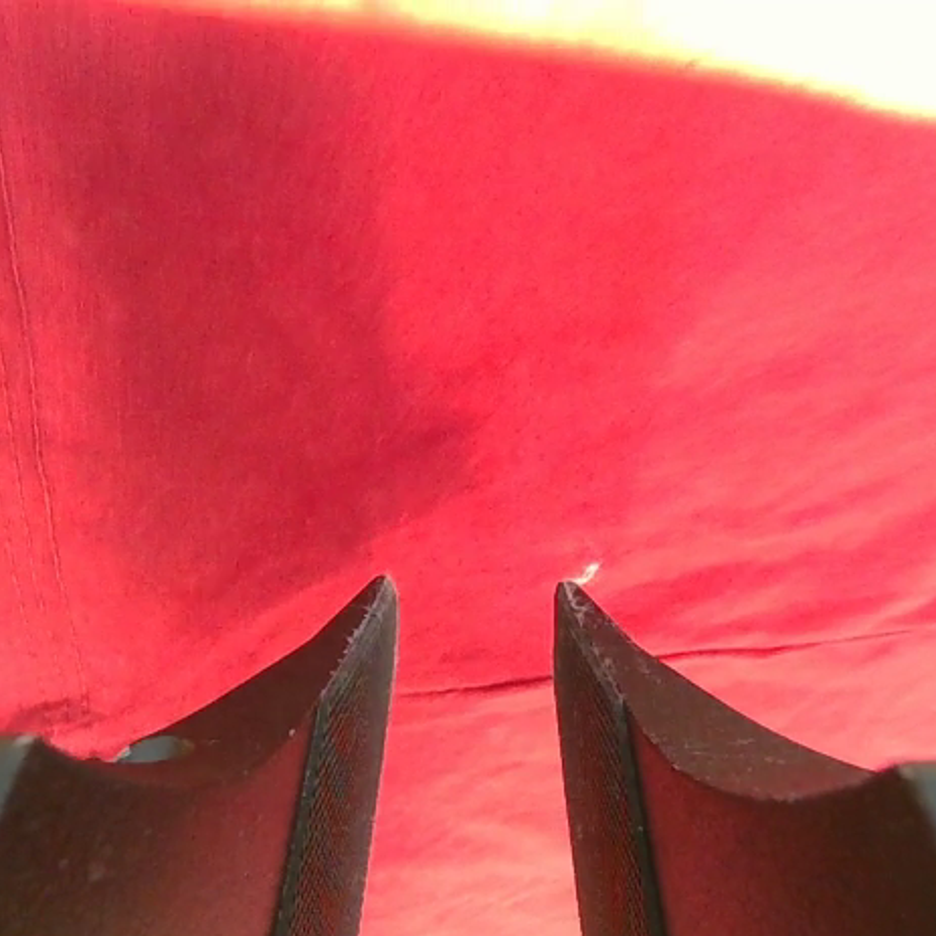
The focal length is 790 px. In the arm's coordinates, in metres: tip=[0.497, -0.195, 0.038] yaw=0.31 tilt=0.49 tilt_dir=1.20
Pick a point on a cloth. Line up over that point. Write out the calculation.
Cloth: at (225, 318)
Where the gripper would land: (442, 544)
Gap right in the image: about -0.037 m
Gap up in the image: about 0.052 m
Image right, in the arm's axes = (cos(yaw), sin(yaw)) = (cos(0.31), sin(0.31)) = (0.952, 0.305)
Image up, in the arm's axes = (-sin(yaw), cos(yaw)) = (-0.305, 0.952)
Move = gap right * image right + gap up * image up = -0.037 * (0.952, 0.305) + 0.052 * (-0.305, 0.952) = (-0.051, 0.038) m
Target = tip + move = (0.497, -0.195) + (-0.051, 0.038) = (0.446, -0.157) m
Length of the move = sqrt((-0.051)^2 + 0.038^2) = 0.064 m
Lined up already (within 0.02 m)? 0.064 >= 0.02, so no
